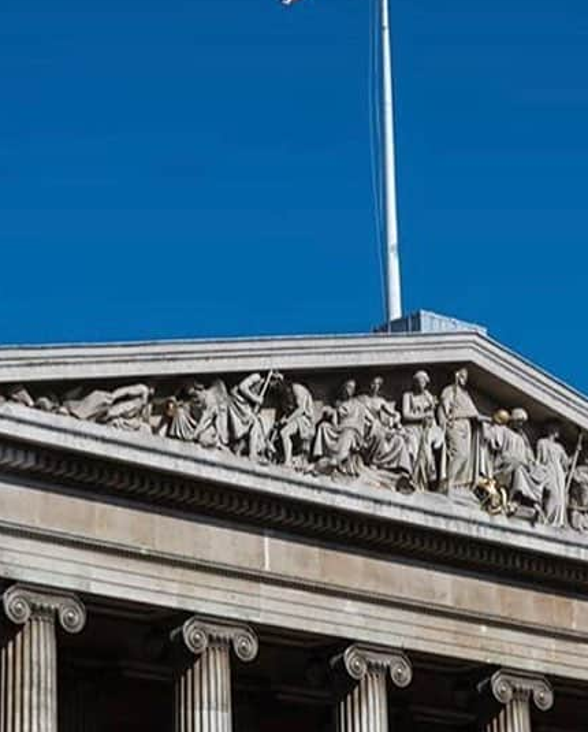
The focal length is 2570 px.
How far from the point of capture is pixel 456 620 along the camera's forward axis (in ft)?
126

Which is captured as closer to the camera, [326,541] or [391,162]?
[326,541]

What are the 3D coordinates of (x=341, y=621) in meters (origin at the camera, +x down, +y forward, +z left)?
(3.69, 37.00, -0.68)

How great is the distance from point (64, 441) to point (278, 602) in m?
4.43

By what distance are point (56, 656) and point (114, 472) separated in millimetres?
2886

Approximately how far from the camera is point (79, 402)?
34.6 metres

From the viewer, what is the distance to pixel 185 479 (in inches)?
1385

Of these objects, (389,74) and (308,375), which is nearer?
(308,375)

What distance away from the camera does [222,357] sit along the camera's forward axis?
35962 mm

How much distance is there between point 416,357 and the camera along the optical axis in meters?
38.6

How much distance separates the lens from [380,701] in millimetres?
37169

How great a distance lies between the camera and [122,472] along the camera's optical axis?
34603mm

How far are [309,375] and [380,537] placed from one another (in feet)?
8.54

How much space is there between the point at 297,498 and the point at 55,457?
13.2 feet

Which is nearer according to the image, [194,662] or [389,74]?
[194,662]

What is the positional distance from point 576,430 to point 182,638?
875 cm

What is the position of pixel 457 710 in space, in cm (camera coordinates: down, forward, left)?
(577, 4279, -274)

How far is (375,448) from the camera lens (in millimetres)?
37889

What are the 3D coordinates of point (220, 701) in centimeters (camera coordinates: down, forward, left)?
(459, 3509, 101)

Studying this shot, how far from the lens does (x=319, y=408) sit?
122ft

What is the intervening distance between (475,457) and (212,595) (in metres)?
5.79
